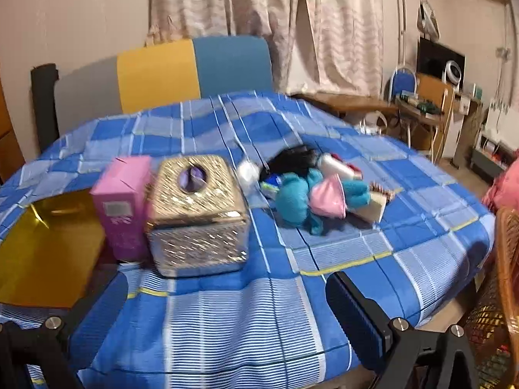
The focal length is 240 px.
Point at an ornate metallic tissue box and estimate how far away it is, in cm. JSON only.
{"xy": [199, 215], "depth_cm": 25.6}
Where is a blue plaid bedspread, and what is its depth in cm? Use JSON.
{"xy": [252, 334], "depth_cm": 22.7}
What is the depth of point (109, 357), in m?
0.208
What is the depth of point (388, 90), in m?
1.515
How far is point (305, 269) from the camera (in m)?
0.299
